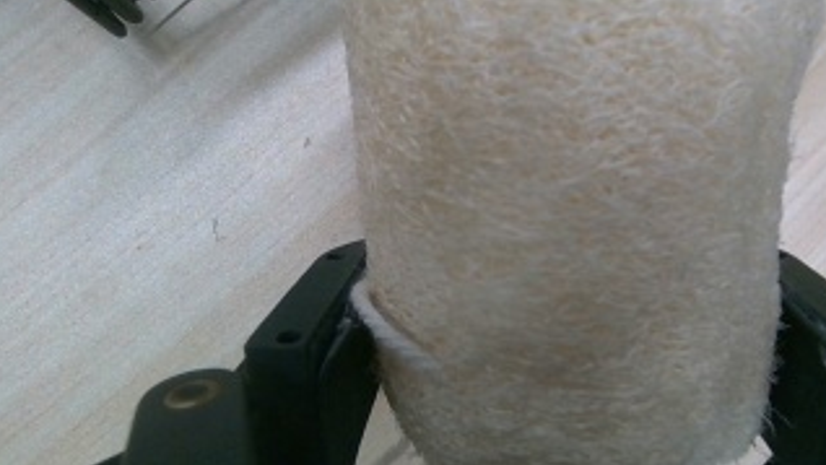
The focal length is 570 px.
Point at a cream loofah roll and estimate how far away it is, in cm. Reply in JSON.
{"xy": [577, 58], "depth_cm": 5.2}
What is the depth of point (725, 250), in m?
0.06
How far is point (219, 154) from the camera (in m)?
0.13
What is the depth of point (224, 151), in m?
0.13
